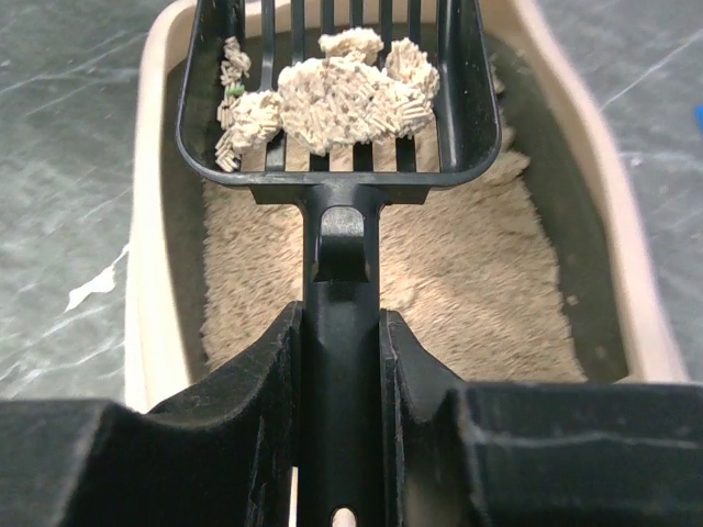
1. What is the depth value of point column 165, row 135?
9.8 inches
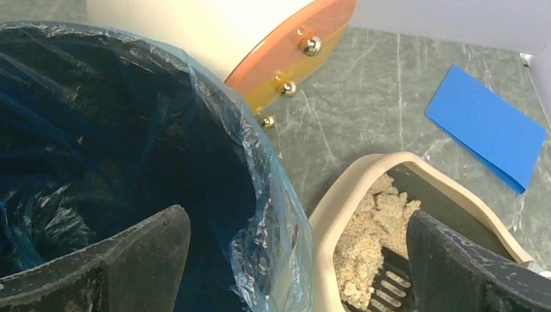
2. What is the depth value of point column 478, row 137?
28.3 inches
